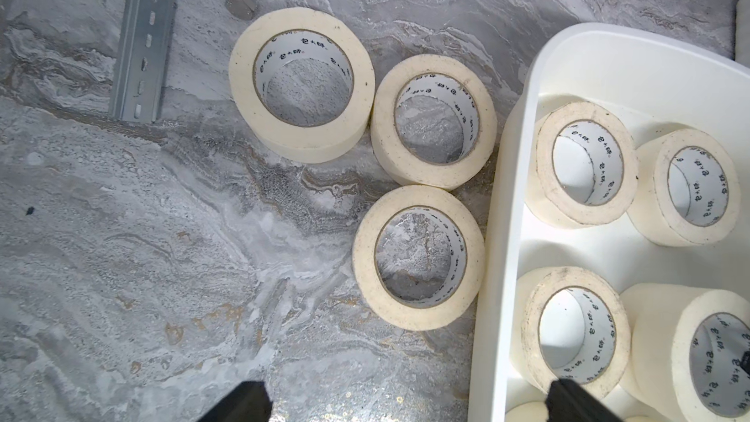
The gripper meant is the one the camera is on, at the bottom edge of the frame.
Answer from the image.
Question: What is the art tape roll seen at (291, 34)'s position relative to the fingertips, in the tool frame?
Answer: 9.8 cm to the left, 10.7 cm up and 23.7 cm forward, relative to the hand.

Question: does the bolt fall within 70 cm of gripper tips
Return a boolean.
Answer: true

